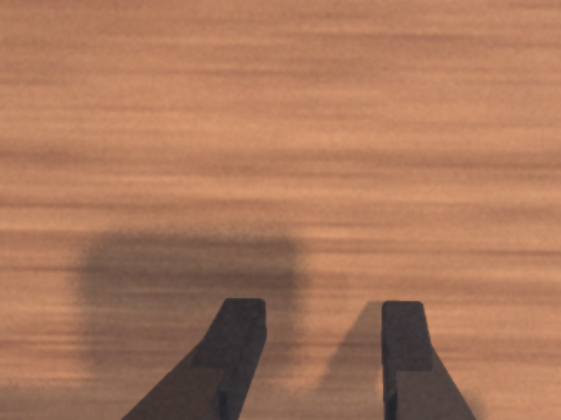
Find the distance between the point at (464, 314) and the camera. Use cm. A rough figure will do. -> 14 cm
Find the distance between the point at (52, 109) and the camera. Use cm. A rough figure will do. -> 14 cm
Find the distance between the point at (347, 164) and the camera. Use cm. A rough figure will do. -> 13 cm
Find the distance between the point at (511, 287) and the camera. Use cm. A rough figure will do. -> 13 cm
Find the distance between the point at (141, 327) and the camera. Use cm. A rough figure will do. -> 15 cm
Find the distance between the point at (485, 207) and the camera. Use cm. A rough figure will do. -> 13 cm
